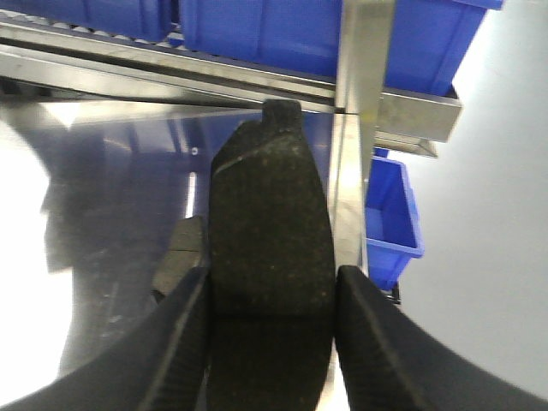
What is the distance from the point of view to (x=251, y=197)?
11.7 centimetres

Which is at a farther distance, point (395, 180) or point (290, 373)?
point (395, 180)

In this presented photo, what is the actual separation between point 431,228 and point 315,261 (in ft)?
5.160

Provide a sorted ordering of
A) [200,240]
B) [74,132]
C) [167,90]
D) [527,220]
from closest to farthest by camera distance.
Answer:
[200,240], [74,132], [167,90], [527,220]

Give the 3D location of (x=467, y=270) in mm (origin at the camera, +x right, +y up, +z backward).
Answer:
(642, -258, -1423)

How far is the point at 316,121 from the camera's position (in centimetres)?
61.8

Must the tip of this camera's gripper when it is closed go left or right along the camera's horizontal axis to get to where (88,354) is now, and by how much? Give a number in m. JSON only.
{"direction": "left", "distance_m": 0.147}

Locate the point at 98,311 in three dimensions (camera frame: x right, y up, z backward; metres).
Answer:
(-0.152, -0.102, -0.367)

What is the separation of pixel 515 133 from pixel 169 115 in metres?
2.096

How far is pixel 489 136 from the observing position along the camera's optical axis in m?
2.139

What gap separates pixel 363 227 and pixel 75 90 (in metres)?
0.510

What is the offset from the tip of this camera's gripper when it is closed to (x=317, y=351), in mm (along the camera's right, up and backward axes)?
(12, -16, -3)

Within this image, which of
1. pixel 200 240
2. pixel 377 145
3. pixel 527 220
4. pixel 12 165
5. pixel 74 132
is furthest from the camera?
pixel 527 220

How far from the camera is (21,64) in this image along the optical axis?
664 millimetres

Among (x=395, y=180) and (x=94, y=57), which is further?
(x=395, y=180)

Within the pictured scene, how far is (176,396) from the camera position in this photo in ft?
0.261

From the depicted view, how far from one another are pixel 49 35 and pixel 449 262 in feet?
4.306

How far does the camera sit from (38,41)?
0.680m

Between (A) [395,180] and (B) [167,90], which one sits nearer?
(B) [167,90]

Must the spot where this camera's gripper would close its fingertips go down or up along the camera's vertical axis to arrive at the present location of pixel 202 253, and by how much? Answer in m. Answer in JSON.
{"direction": "down", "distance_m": 0.028}

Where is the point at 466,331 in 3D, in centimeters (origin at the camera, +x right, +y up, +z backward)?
(55.4, -40.3, -124.0)

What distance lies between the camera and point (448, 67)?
684mm

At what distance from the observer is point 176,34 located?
2.477ft

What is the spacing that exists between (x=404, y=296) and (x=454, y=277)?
0.196 meters

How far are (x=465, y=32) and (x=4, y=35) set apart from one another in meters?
0.721

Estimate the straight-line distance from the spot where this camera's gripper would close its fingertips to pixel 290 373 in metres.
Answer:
0.032

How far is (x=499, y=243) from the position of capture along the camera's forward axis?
1549 millimetres
